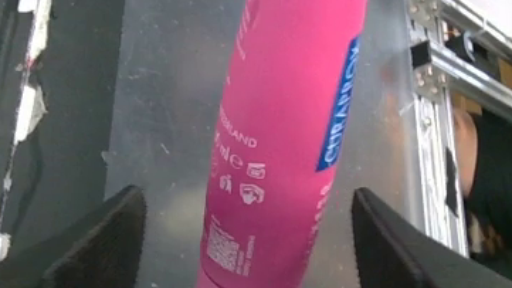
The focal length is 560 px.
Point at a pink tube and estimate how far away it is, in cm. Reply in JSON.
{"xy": [285, 104], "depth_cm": 10.7}
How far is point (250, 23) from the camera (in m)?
0.108
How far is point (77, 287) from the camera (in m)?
0.100
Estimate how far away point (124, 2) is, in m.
0.426
